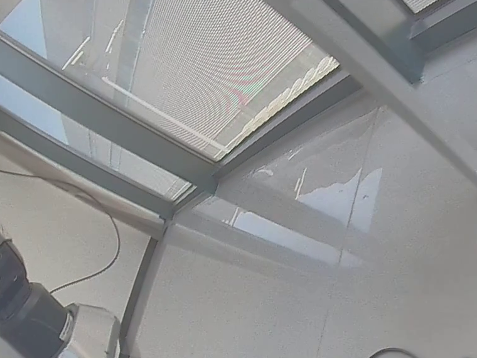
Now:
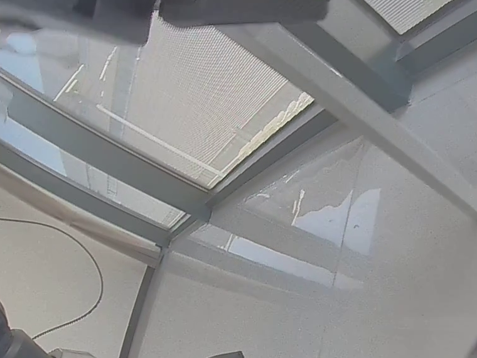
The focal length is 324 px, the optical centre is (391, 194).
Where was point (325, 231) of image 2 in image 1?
[331, 205]
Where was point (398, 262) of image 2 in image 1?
[405, 231]
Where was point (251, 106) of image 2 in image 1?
[261, 80]
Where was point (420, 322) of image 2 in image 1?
[426, 288]
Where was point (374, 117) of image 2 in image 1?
[395, 84]
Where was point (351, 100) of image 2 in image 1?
[374, 66]
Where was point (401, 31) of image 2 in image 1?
[416, 9]
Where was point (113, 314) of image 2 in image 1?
[113, 286]
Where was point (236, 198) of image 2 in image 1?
[242, 172]
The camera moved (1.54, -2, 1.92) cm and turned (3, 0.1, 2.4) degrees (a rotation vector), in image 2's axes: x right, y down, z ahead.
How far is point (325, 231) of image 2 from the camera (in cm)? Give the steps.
Match in image 1: (331, 205)
Lens distortion: small
With the camera's turn undone = (331, 205) rotated by (-3, -0.1, -2.4) degrees = (331, 225)
Shift in x = 331 − 325 = 6 px, too small to triangulate
Depth ≈ 72.0 cm
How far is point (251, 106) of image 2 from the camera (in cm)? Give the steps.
Match in image 1: (261, 80)
Lens distortion: too large to triangulate
Depth ≈ 104.6 cm
